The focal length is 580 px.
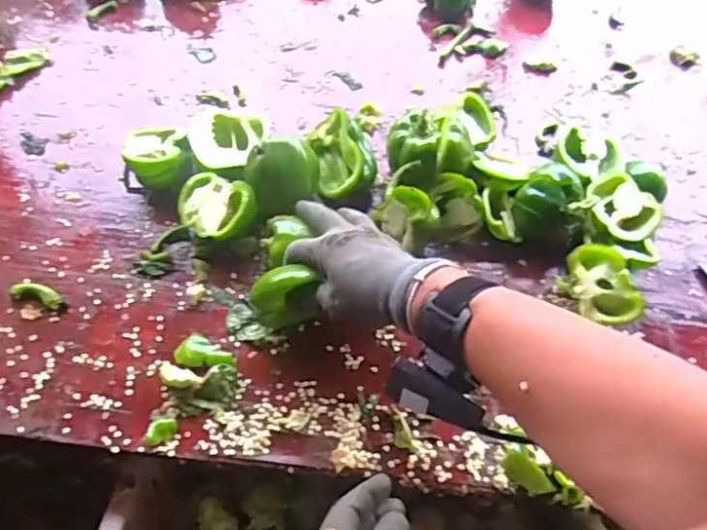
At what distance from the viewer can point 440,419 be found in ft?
1.49

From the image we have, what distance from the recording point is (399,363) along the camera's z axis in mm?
481

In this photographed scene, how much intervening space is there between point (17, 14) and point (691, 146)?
0.81 metres

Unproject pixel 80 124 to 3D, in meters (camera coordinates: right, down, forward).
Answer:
(-0.291, -0.150, 0.610)

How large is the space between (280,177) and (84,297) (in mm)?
200

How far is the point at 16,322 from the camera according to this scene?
0.48 metres

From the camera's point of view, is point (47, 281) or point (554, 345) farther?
point (47, 281)

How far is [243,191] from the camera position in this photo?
19.87 inches

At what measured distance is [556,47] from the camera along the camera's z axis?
73.3 cm

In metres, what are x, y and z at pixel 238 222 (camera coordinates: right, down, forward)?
(-0.101, -0.037, 0.505)

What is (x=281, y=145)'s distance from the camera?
1.700ft

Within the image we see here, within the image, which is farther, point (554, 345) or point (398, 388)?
point (398, 388)

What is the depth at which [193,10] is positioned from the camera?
2.420 feet

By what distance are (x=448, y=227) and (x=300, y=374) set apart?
192 mm

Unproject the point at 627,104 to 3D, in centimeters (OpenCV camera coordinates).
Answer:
(32.3, -18.9, 68.5)

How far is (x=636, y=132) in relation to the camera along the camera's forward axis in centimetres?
66.3

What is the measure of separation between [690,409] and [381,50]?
58.0cm

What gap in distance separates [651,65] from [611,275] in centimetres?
37.7

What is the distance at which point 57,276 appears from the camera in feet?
1.66

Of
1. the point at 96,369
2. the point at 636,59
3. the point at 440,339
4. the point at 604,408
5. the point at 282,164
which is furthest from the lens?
the point at 636,59

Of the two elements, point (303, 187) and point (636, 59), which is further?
point (636, 59)

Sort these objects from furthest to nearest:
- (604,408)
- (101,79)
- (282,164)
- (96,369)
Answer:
(101,79), (282,164), (96,369), (604,408)

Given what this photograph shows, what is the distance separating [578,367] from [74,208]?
18.60 inches
